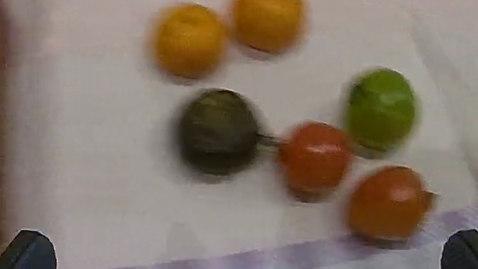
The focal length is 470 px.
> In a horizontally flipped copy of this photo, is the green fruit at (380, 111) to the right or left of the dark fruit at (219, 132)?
left
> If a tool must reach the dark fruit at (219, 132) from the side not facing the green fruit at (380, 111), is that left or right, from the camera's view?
left
